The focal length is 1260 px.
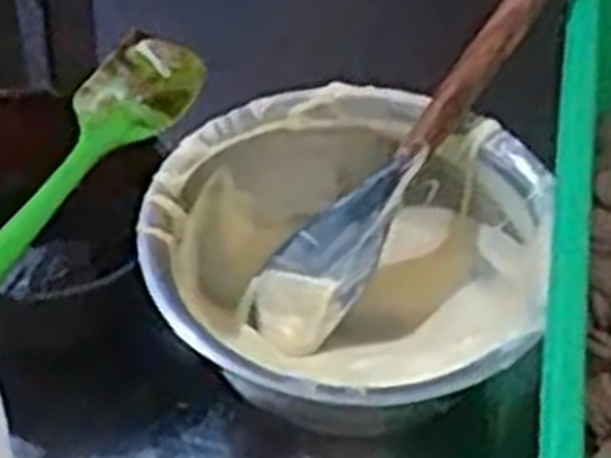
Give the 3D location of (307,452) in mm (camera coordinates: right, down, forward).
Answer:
(1, 114, 635)

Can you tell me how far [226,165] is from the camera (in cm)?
63.2

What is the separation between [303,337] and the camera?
0.630m

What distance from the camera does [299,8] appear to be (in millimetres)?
1318

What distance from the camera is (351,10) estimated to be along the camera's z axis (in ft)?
4.173

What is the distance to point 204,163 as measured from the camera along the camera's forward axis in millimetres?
622

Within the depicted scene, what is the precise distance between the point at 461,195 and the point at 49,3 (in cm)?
90.4

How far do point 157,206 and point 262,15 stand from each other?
779 millimetres

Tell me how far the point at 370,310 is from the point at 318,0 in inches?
26.73

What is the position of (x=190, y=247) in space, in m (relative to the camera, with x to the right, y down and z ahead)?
(-0.058, 0.009, 0.625)

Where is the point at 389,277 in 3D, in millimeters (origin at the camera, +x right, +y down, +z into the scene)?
(44, 26, 672)

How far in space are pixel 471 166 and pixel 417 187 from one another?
1.42 inches

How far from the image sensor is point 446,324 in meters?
0.653

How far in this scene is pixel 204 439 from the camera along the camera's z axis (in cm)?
61.0

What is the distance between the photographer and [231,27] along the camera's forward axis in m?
1.375

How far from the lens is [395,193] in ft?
2.067
